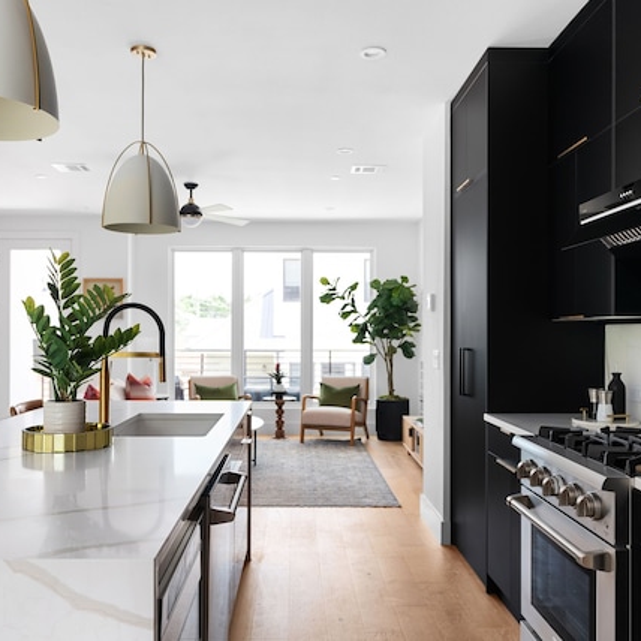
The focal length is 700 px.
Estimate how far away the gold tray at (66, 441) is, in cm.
213.9
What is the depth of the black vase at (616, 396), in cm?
304.5
